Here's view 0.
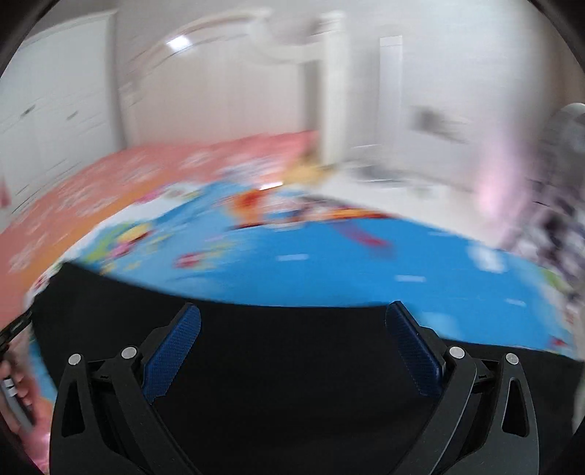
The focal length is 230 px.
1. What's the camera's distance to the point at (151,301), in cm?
about 24.6 cm
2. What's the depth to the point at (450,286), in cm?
about 26.2 cm
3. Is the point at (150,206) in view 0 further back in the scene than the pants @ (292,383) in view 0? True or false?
true
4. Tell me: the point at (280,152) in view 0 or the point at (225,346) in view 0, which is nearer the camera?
the point at (225,346) in view 0
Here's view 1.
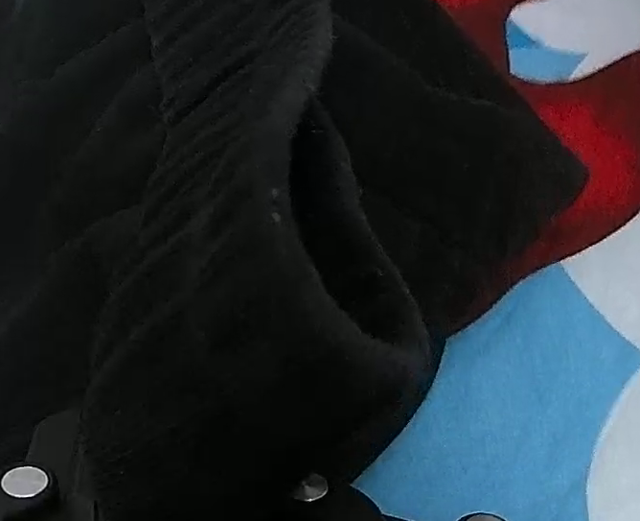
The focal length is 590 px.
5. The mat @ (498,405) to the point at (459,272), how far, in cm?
about 3.1 cm
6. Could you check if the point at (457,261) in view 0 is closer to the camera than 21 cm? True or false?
false
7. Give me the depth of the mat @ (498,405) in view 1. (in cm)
about 12.7 cm
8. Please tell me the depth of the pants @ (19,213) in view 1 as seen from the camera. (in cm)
about 13.6 cm
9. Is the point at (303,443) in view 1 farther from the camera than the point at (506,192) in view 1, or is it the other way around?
the point at (506,192) in view 1
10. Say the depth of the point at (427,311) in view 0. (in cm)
about 23.5 cm
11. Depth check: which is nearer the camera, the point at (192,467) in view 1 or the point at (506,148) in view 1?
the point at (192,467) in view 1
